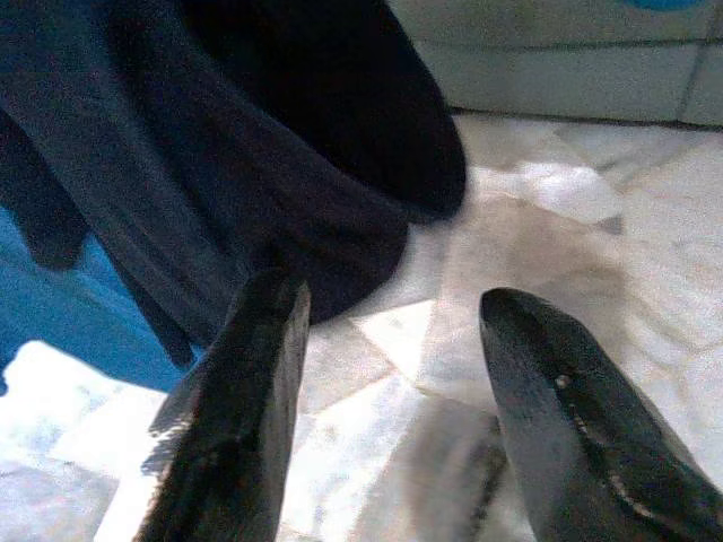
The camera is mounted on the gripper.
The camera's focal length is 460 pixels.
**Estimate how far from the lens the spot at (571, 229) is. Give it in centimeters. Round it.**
About 89 cm

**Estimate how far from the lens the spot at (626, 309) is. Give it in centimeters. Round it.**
About 79 cm

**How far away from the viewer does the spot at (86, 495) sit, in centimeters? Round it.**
About 84 cm

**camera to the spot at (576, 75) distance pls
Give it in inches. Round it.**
About 36 in

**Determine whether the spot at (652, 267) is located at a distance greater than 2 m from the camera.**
No

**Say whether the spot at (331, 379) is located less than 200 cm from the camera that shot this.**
Yes

